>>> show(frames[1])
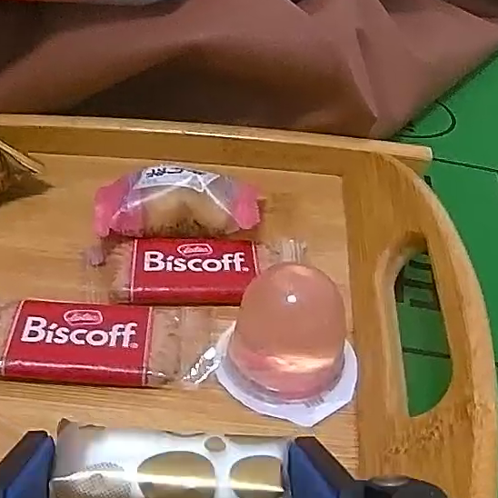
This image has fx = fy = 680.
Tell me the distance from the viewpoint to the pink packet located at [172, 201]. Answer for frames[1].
Around 26.0 centimeters.
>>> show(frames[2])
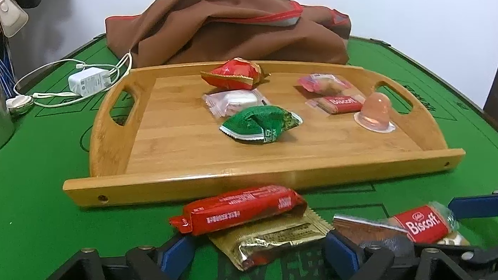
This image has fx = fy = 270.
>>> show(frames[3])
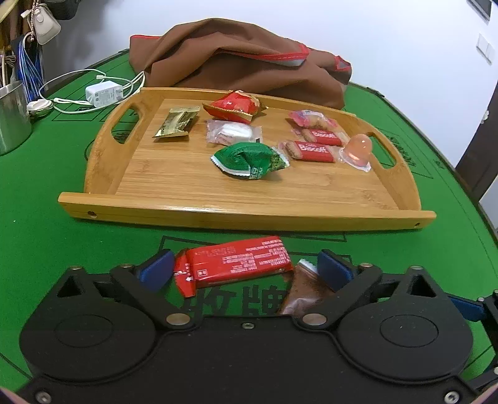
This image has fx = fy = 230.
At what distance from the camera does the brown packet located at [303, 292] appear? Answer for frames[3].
I'd estimate 13.4 centimeters.
